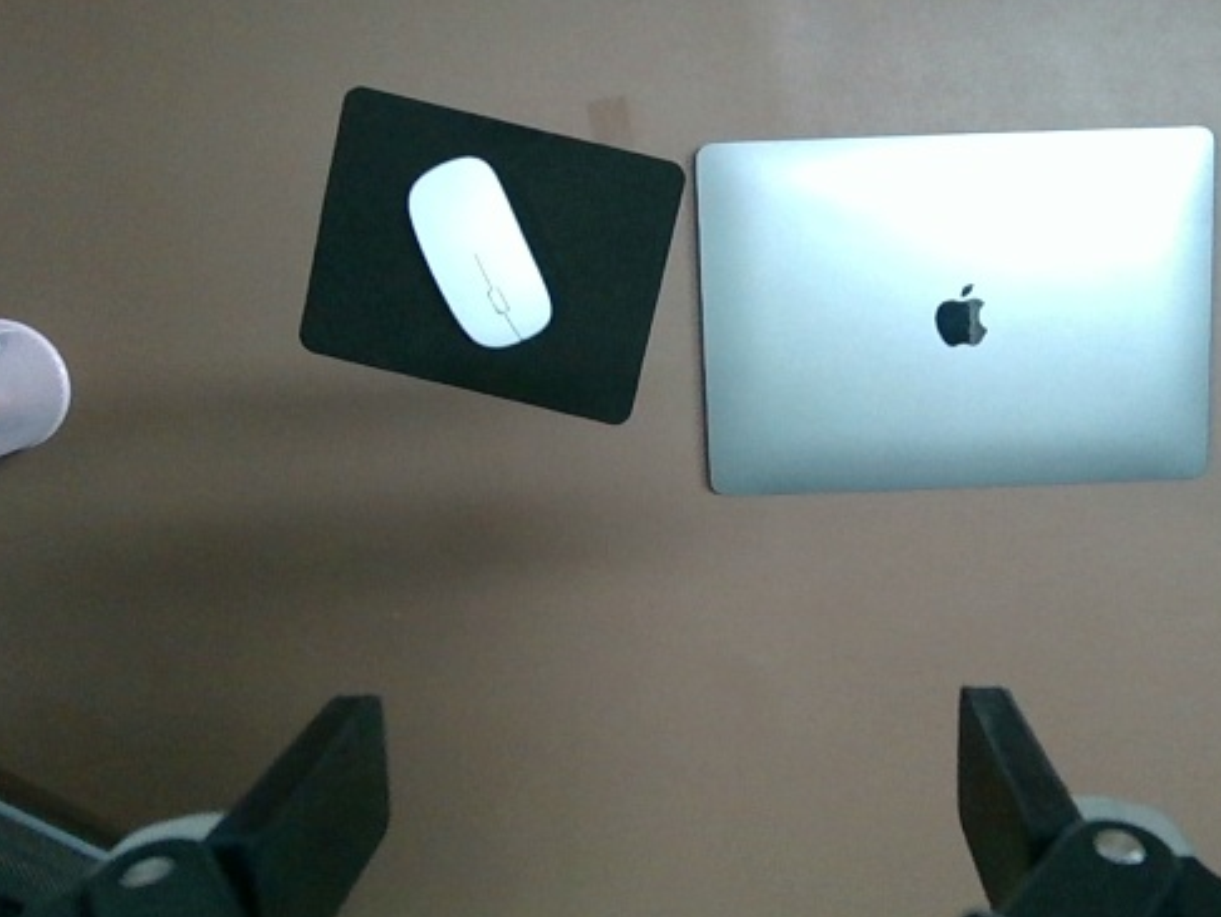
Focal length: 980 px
| object width the laptop (meters) | 0.209 |
| the white mouse max extent (meters) | 0.113 |
| the laptop len (meters) | 0.303 |
| width (the white mouse) (meters) | 0.055 |
| sensor-to-white mouse distance (meters) | 0.560 |
